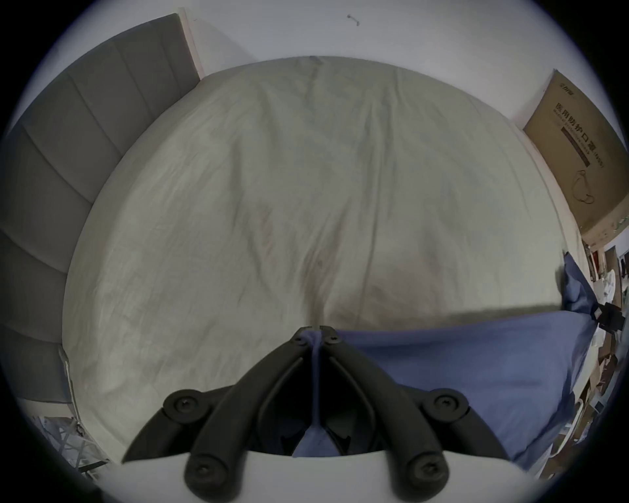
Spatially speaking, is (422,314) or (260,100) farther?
(260,100)

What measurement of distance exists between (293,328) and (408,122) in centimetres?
31.5

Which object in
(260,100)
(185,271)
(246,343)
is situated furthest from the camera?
(260,100)

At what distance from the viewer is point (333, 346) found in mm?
82

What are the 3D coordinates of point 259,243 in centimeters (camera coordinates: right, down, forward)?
(-4.6, -0.8, 15.1)

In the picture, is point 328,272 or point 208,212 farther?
point 208,212

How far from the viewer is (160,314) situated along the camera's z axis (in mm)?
130

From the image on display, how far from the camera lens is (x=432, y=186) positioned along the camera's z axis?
17.2cm

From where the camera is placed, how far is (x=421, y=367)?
0.118 metres

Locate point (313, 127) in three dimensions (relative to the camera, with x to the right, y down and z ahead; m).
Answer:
(-0.002, -0.163, 0.207)

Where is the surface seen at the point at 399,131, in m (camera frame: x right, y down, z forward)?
(0.119, -0.170, 0.208)

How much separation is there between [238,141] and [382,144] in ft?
0.599

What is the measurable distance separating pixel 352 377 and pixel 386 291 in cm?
8.6

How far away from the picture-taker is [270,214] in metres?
0.160

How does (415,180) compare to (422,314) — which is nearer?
(422,314)

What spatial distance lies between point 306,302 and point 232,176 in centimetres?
15.2

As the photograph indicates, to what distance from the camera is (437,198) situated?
16.6cm

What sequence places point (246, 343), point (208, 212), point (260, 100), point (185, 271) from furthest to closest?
1. point (260, 100)
2. point (208, 212)
3. point (185, 271)
4. point (246, 343)

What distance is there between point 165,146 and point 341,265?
0.357 meters

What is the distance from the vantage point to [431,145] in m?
0.200

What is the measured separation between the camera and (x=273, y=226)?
15.6cm

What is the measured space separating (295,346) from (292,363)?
1.3 centimetres

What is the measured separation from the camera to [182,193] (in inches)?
6.98
